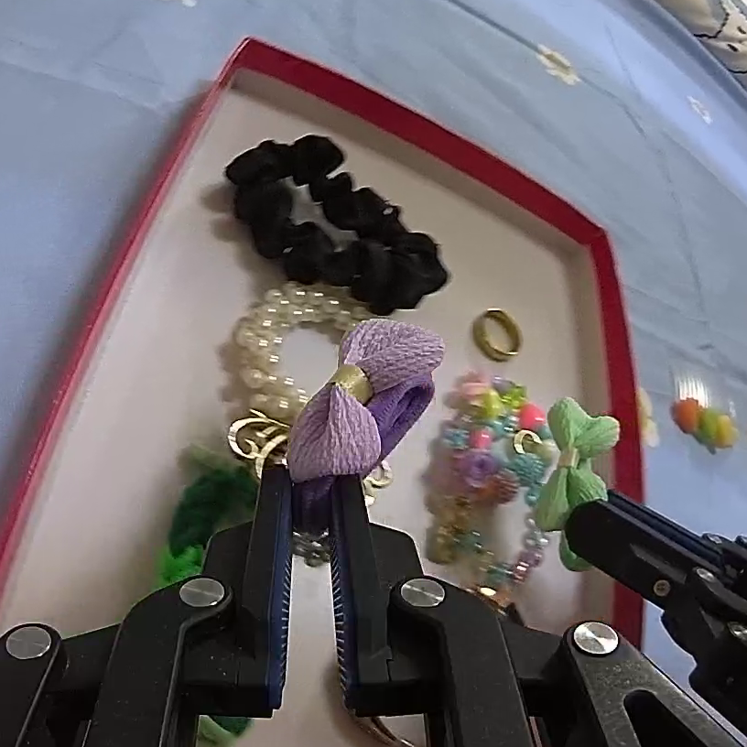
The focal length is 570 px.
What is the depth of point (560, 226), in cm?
27.5
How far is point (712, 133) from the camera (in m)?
0.533
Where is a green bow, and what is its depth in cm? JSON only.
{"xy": [579, 433], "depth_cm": 16.7}
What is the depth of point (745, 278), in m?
0.400
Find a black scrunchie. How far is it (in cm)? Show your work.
Location: (386, 268)
Opposite edges: (247, 151), (409, 308)
Size in the image = sqrt((409 - 247)^2 + (308 - 151)^2) = 226 px
True size ≈ 8.1 cm
Distance from the camera = focal length * true size / size in the image = 570 * 8.1 / 226 = 20.4 cm
